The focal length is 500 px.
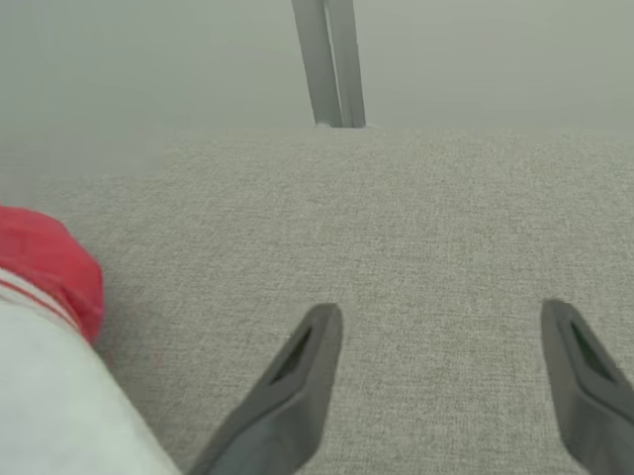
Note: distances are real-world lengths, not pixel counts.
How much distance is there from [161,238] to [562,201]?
0.217 meters

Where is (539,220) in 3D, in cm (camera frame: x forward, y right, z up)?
(24.8, 11.6, 0.9)

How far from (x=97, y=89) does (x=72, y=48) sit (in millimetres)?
58

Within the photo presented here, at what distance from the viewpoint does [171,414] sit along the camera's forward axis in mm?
188

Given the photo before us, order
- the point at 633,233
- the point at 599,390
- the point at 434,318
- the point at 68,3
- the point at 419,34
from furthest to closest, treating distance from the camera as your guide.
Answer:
the point at 68,3 > the point at 419,34 > the point at 633,233 > the point at 434,318 > the point at 599,390

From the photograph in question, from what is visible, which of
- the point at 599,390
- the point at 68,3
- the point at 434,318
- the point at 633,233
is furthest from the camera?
the point at 68,3

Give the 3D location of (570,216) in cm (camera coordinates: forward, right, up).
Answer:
(24.8, 13.4, 1.2)

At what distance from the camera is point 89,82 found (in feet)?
2.579

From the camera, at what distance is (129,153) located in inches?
15.51

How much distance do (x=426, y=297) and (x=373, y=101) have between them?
0.514 metres

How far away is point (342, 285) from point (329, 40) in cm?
51.3

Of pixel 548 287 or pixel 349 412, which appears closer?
pixel 349 412

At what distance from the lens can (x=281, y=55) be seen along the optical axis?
69.2 cm

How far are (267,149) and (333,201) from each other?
0.345 ft

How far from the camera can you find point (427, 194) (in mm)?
285

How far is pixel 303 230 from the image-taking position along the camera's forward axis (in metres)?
0.269

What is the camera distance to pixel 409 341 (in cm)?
19.5

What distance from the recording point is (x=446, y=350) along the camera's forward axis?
0.188 m

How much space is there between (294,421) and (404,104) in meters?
0.640

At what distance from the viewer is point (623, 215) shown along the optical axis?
243 millimetres

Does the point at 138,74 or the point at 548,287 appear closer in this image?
the point at 548,287

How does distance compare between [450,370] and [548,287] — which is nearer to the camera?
[450,370]

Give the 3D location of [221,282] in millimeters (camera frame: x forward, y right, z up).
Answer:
(244, -43, -22)
